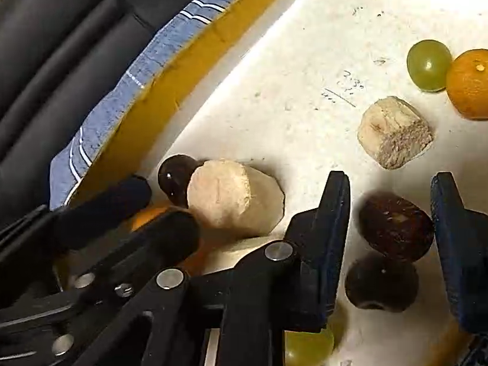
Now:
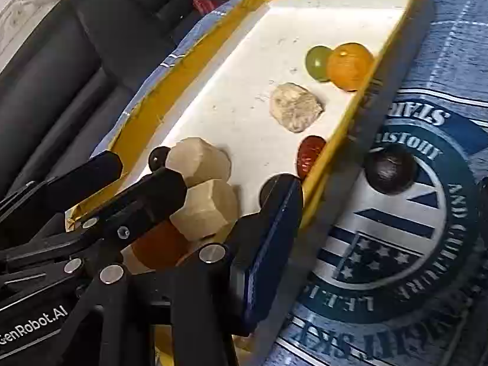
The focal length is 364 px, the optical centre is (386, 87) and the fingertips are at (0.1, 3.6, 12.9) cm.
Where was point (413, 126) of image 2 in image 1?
out of view
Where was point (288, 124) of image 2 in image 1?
[384, 160]
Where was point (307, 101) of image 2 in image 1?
[417, 130]
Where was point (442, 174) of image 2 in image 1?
out of view
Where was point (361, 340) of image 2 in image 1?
out of view
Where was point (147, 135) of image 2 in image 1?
[158, 126]
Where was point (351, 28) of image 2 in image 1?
[462, 12]
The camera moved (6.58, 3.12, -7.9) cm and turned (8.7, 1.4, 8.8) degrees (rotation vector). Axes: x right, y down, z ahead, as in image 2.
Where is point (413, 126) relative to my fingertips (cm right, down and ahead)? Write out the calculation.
In image 1: out of view, so can't triangulate
Depth ≈ 21.4 cm
Right of the camera = (x - centre x) × depth / focal length = (413 - 386) × 21.4 / 364 = 1.6 cm
Down from the camera = (y - centre y) × depth / focal length = (126 - 87) × 21.4 / 364 = 2.3 cm
Offset = (right, down, depth) - fingertips = (1.6, 2.3, 21.4) - (0.1, 3.6, 12.9) = (1.5, -1.3, 8.5) cm
Would closing now pinch that exact spot? no
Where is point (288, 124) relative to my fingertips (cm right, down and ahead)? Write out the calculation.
In image 1: (384, 160)
Lens distortion: small
With the camera's turn undone = (384, 160) rotated by (-8.7, -1.4, -8.8) degrees = (391, 220)
Disparity in x = 391 - 288 = 103 px
Pixels from centre = 391 - 386 = 5 px
Depth = (focal length × move right - pixels from centre × move ahead) / disparity = (364 × 6.58 - 5 × (-7.9)) / 103 = (2395.12 - (-39.5)) / 103 = 2434.62 / 103 = 23.6 cm
Right of the camera = (x - centre x) × depth / focal length = (288 - 386) × 23.6 / 364 = -6.4 cm
Down from the camera = (y - centre y) × depth / focal length = (124 - 87) × 23.6 / 364 = 2.4 cm
Offset = (right, down, depth) - fingertips = (-6.4, 2.4, 23.6) - (0.1, 3.6, 12.9) = (-6.5, -1.2, 10.7) cm
Would closing now pinch that exact spot? no
